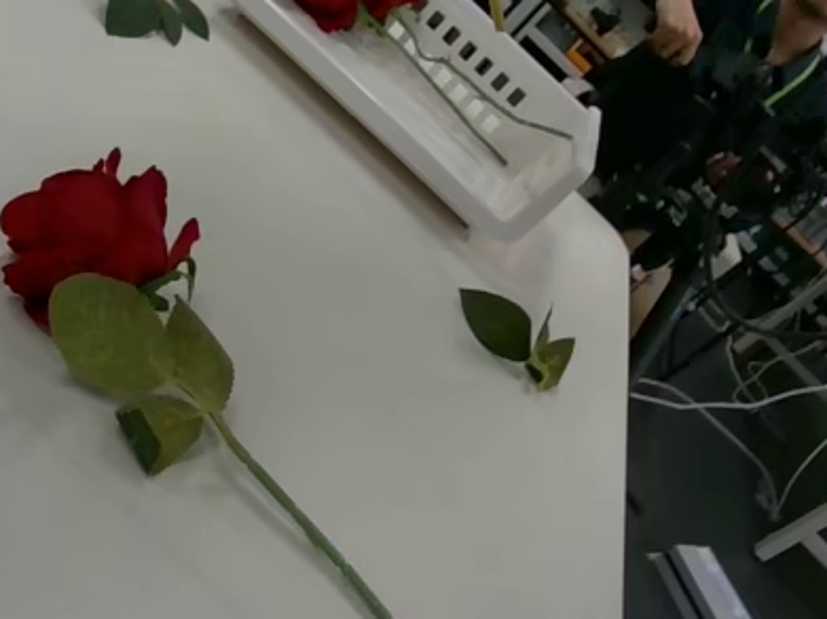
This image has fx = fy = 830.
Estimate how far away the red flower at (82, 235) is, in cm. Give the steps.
Physical size ≈ 7.8 cm
Opposite edges: (3, 269), (165, 202)
Size in pixels = √((165 − 3)² + (269 − 202)²) = 175 px
Distance = focal length × physical size / size in pixels = 830 × 7.8 / 175 = 37.0 cm
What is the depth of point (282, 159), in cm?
62.5
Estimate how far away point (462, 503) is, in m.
0.476
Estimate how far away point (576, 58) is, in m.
5.156
